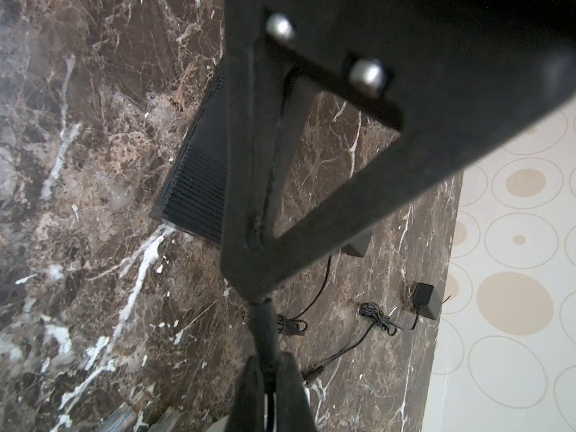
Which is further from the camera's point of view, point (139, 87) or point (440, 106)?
point (139, 87)

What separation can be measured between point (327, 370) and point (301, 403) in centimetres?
28.1

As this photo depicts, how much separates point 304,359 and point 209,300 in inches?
5.42

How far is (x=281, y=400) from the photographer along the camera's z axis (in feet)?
0.232

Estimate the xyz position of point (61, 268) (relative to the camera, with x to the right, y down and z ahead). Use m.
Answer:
(-0.137, 0.030, 0.152)

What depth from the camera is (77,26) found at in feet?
0.509

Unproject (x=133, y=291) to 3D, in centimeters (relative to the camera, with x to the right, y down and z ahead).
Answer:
(-10.7, 4.9, 17.9)

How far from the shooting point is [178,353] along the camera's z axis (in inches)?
7.88

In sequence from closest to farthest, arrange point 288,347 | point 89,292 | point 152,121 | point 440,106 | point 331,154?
point 440,106 → point 89,292 → point 152,121 → point 288,347 → point 331,154

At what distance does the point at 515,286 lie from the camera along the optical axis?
52.0 cm

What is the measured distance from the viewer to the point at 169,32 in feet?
0.628

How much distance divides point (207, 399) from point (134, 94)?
22.7 centimetres

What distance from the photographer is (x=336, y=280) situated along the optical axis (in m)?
0.326

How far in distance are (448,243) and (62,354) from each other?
0.609 meters

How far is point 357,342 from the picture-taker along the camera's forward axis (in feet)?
1.171

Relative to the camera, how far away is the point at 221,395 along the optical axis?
0.226 metres

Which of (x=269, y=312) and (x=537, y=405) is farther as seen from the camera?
(x=537, y=405)

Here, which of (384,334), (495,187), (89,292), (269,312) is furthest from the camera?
(495,187)

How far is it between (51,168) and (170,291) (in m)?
0.105

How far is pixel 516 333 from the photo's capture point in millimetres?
496

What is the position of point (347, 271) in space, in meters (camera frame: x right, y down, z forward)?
(0.072, 0.064, 0.339)

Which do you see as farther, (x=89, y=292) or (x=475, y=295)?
(x=475, y=295)

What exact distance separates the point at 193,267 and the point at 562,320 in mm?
595
